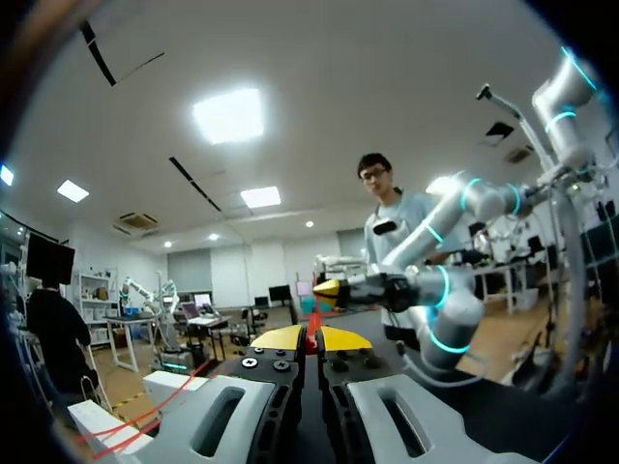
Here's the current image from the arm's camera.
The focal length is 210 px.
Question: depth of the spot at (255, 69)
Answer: Approximately 116.6 cm.

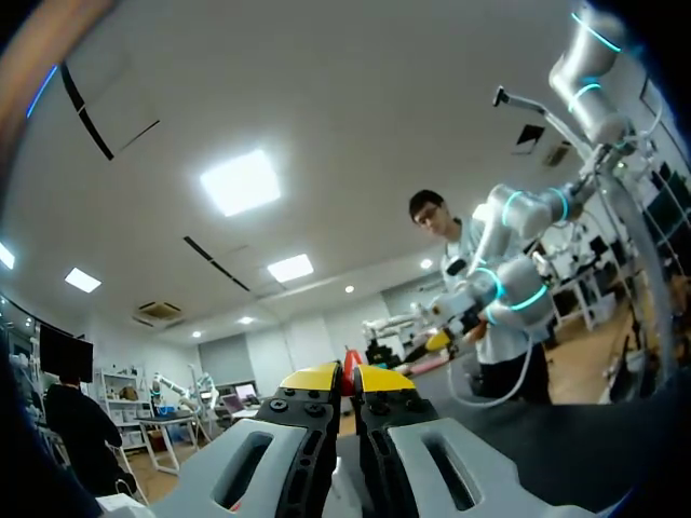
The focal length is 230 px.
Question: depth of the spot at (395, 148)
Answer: Approximately 203.0 cm.

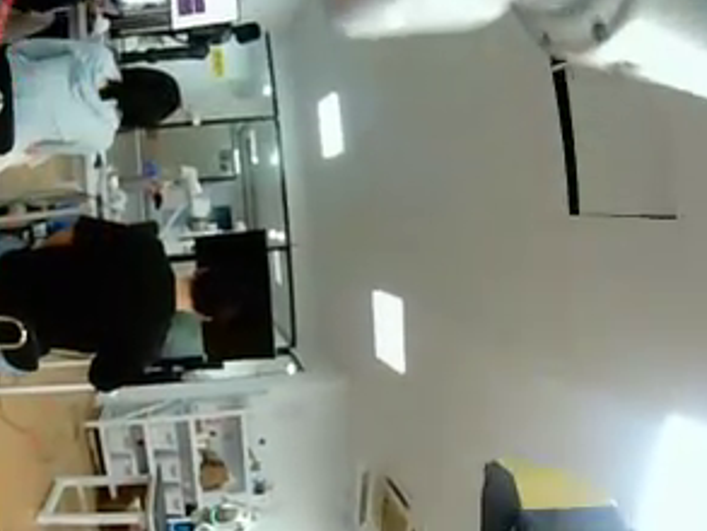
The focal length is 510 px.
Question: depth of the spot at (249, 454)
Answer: Approximately 477.1 cm.

